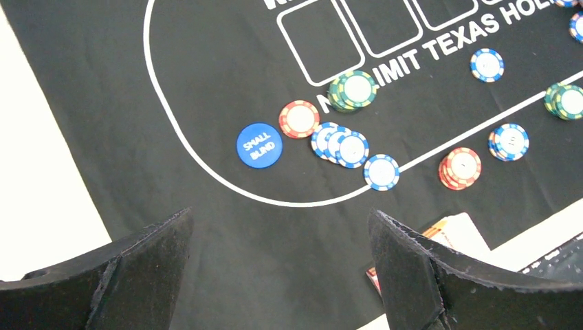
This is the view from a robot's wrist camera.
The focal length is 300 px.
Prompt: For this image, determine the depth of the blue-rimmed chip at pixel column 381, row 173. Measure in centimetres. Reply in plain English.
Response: The blue-rimmed chip at pixel column 381, row 173 appears at a camera distance of 32.4 cm.

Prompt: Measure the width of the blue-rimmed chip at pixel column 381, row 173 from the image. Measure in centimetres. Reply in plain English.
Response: Measured across, the blue-rimmed chip at pixel column 381, row 173 comes to 4.0 cm.

